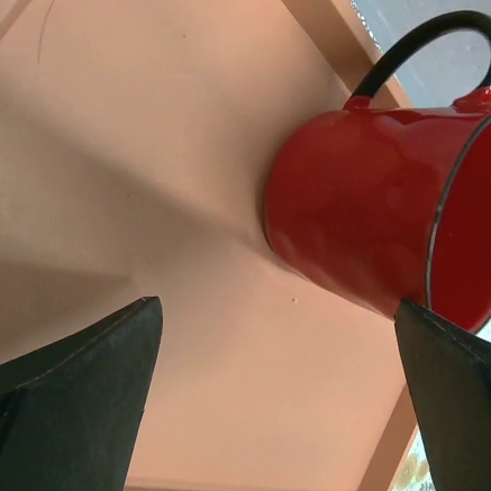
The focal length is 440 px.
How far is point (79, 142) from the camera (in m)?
0.144
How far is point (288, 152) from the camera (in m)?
0.192
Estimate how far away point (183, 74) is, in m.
0.162
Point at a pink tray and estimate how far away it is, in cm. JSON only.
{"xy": [100, 152], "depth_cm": 14.9}
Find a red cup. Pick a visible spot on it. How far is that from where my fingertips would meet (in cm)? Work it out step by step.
Where the fingertips would meet: pixel (278, 309), depth ≈ 14.9 cm
Red cup: pixel (380, 225), depth ≈ 15.0 cm
Forward = object depth − fingertip depth = 15.0 − 14.9 = 0.1 cm
Right of the fingertips ≈ 3.5 cm
Down from the fingertips ≈ -2.8 cm
Distance = √(forward² + right² + down²) = √(0.1² + 3.5² + (-2.8)²) = 4.5 cm
